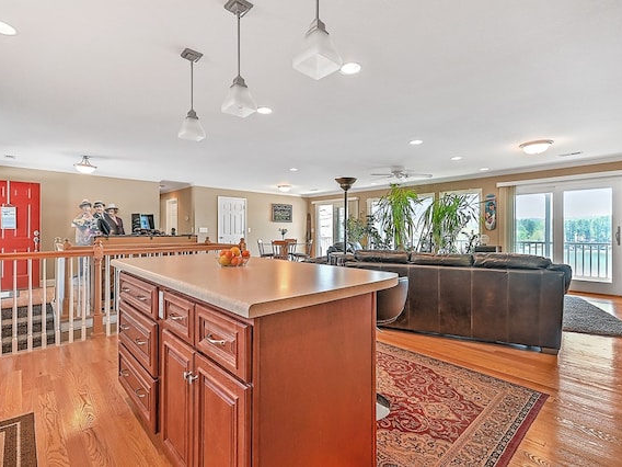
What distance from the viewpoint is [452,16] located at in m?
1.93

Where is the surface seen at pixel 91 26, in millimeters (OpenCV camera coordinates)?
(-1324, -1245, 2007)

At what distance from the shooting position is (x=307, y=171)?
684cm

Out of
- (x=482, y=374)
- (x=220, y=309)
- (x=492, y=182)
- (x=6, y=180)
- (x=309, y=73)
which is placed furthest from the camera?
(x=492, y=182)

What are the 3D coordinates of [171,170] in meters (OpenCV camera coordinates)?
(-2.82, -1.27, 6.73)

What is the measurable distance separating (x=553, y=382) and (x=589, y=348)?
1.11 meters

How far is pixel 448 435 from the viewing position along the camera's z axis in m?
1.86

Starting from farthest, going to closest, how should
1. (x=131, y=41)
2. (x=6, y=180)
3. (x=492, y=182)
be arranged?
(x=492, y=182) > (x=6, y=180) > (x=131, y=41)

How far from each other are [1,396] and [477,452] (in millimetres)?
3019

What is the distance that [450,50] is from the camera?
229 cm

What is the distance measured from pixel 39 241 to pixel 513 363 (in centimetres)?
775

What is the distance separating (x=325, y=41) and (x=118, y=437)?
233cm

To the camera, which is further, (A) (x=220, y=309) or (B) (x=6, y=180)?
(B) (x=6, y=180)

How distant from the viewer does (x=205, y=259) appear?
245cm

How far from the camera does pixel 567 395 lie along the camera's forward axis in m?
2.27

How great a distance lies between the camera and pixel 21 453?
5.59 feet

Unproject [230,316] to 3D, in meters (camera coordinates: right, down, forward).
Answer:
(-0.27, 0.28, 1.13)

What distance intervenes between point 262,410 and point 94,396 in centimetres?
190

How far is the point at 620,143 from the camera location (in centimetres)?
472

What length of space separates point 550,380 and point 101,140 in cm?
555

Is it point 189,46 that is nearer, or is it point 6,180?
point 189,46

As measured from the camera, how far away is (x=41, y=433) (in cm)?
187

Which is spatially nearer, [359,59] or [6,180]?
[359,59]
